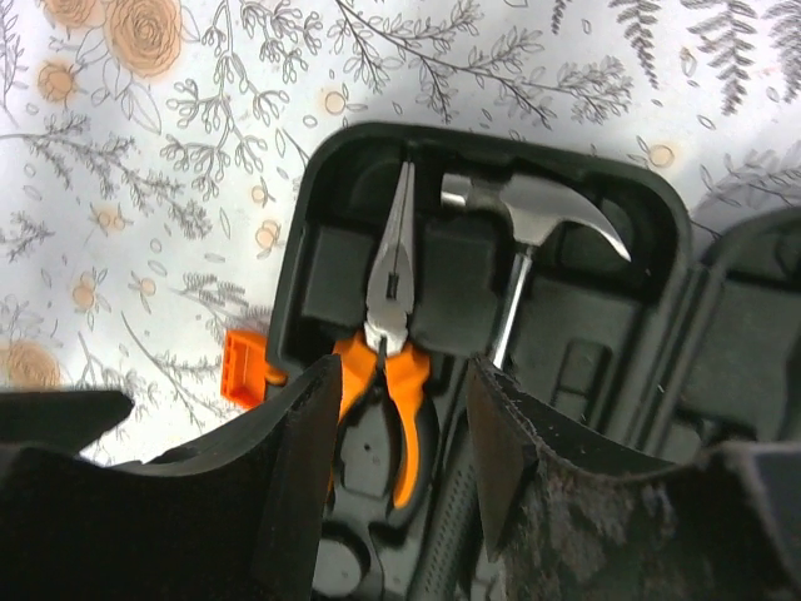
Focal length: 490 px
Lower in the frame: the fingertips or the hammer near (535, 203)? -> the fingertips
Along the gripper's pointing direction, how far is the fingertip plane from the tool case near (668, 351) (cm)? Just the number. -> 1.9
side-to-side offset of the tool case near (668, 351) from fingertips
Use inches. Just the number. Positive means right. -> +3.8
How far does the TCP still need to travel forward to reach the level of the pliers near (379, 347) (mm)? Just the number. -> 32
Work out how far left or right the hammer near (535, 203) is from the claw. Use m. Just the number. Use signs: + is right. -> +0.048
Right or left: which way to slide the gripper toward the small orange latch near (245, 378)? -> left
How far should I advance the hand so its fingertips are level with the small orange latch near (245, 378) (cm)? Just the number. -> 4.9
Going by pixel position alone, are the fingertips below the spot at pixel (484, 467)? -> no
